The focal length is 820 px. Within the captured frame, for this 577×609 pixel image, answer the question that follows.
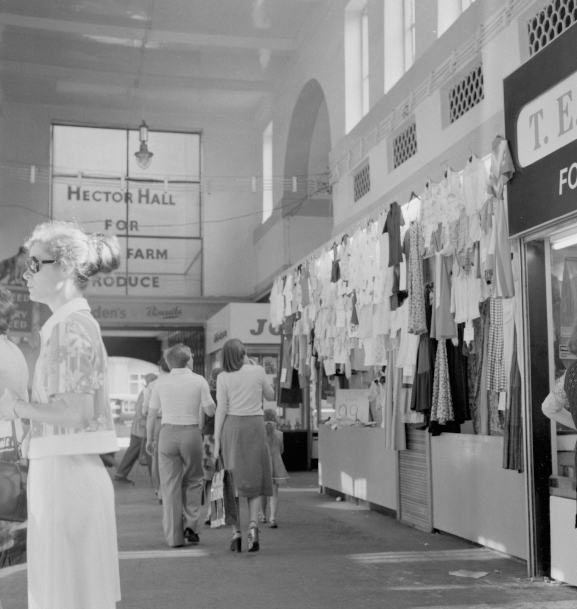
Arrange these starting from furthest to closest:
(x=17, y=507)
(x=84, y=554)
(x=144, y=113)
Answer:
(x=144, y=113) > (x=17, y=507) > (x=84, y=554)

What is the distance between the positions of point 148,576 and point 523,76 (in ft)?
11.5

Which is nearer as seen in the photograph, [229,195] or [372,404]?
[372,404]

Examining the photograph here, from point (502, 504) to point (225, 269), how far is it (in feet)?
23.6

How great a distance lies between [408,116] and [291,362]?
11.0 ft

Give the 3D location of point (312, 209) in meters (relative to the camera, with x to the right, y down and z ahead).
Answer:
(0.32, -1.27, 11.06)

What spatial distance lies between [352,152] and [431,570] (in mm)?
5573

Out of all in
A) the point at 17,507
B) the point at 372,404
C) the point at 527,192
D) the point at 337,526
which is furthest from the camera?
the point at 372,404

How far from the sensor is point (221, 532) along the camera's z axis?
625 centimetres

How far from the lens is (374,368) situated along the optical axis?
7.83 metres

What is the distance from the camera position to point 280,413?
40.1 ft

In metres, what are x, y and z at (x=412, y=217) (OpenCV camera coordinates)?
(0.94, -0.66, 6.18)

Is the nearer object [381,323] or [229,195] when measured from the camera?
[381,323]

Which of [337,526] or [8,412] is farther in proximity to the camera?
[337,526]

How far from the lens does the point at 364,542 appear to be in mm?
5810

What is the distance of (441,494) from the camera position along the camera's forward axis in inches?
236

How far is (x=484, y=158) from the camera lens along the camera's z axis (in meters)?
5.06

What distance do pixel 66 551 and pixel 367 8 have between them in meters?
7.81

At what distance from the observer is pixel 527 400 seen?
455 cm

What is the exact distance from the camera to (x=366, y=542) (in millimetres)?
5790

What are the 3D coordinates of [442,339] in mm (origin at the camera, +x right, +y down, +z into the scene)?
(1082, 246, 5772)

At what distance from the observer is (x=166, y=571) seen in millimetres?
4815

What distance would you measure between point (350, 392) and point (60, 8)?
5.29 m
